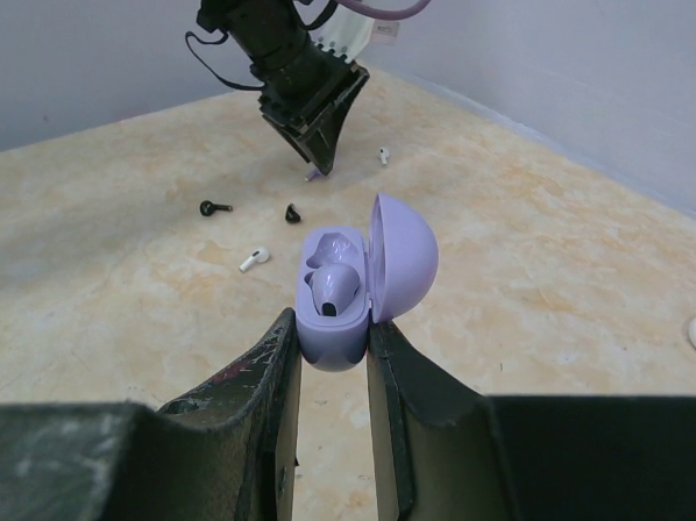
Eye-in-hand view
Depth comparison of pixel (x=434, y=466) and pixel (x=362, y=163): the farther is pixel (x=362, y=163).
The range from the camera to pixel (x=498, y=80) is 65.9 centimetres.
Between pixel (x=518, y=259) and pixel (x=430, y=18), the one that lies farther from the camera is pixel (x=430, y=18).
